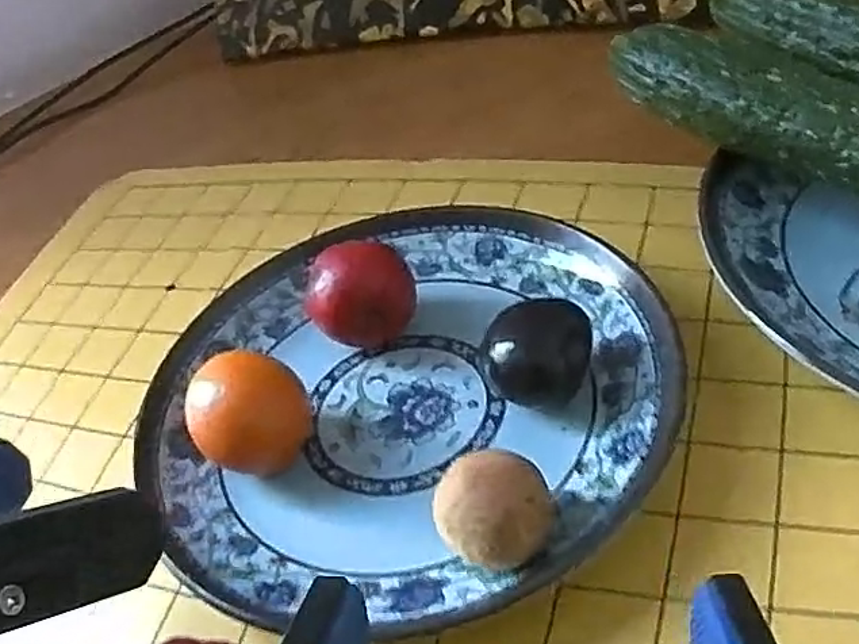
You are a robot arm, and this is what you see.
<question>Can you tell me if the tan round fruit at (490,501) is too wide for a gripper that opens to 5 centimetres?</question>
<answer>No</answer>
<question>vertically in the picture, does the red apple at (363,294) go down or up to reach the tan round fruit at (490,501)?</question>
<answer>Down</answer>
<question>Is the gripper opening of 2 centimetres too narrow to fit around the red apple?</question>
<answer>Yes</answer>
